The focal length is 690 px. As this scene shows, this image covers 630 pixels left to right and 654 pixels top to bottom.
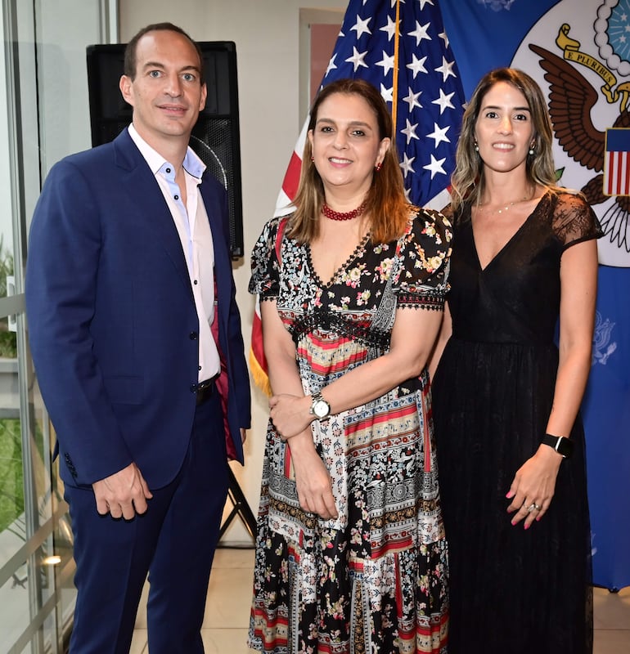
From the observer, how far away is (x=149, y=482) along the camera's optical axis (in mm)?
1779

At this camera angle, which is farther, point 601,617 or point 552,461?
point 601,617

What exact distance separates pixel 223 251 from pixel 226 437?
561mm

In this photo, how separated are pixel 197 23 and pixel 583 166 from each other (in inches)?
76.0

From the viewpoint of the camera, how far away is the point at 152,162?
1.81 meters

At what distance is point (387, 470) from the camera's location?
1.80 meters

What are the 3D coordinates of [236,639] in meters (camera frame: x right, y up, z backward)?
(-0.32, -1.26, -2.79)

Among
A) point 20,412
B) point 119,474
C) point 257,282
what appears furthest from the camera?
point 20,412

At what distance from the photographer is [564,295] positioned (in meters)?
1.94

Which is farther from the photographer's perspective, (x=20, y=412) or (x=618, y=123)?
(x=618, y=123)

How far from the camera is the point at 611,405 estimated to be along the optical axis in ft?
10.5

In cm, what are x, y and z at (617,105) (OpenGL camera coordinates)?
(137, 100, -312)

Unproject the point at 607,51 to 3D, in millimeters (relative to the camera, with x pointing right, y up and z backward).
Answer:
(1316, 1242, -3111)

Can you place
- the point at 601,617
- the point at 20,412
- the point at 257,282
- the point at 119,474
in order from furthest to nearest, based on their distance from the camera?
the point at 601,617 > the point at 20,412 > the point at 257,282 > the point at 119,474

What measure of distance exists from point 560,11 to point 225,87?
1.63 metres

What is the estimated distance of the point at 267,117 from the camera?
11.1 ft

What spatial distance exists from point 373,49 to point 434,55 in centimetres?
26

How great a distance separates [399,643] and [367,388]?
70 cm

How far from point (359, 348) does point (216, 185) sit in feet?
2.32

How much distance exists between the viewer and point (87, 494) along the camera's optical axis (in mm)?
1724

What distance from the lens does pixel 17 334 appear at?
89.4 inches

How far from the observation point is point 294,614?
6.06 feet

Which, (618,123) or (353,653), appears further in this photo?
(618,123)
